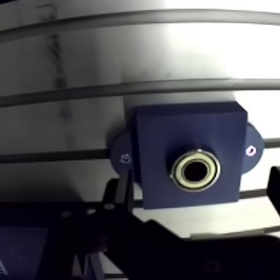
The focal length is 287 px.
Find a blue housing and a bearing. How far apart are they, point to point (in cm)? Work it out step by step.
Blue housing: at (165, 134), depth ≈ 18.8 cm
Bearing: at (195, 169), depth ≈ 19.6 cm
Gap in the image plane ≈ 3.2 cm
Depth gap = 19.6 − 18.8 = 0.8 cm
Straight-line distance = √(gap in the image plane² + depth gap²) = √(3.2² + 0.8²) = 3.3 cm
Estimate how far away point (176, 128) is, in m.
0.187
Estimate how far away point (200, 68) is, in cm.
19.4
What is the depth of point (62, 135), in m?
0.212
